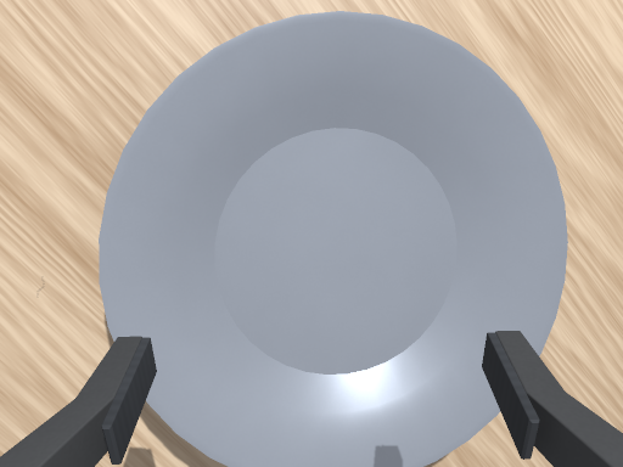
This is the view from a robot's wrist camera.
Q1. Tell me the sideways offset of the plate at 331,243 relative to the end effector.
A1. right 0.2 in

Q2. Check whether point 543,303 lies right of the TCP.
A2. yep

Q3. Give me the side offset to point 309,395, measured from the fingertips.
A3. left 0.1 in

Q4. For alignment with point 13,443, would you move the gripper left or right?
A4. left

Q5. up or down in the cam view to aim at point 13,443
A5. down

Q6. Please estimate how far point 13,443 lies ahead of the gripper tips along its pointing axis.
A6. ~1.4 in

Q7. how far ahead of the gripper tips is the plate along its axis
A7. ~2.9 in

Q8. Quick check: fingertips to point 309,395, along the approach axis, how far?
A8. ~2.0 in

